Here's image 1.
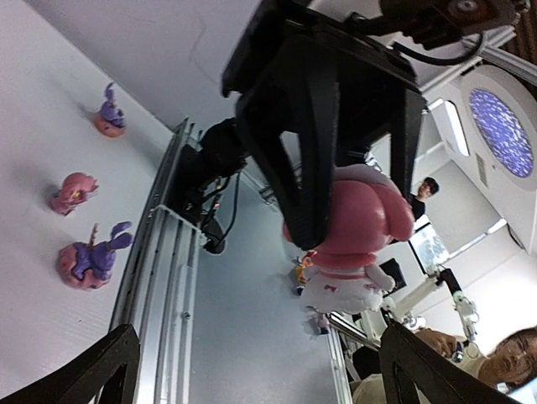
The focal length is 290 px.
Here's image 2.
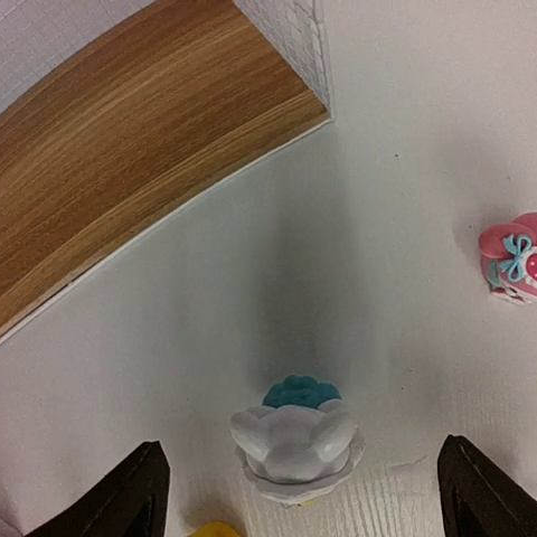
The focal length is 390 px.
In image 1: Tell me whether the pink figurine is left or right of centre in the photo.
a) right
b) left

a

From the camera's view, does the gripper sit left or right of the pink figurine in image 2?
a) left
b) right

a

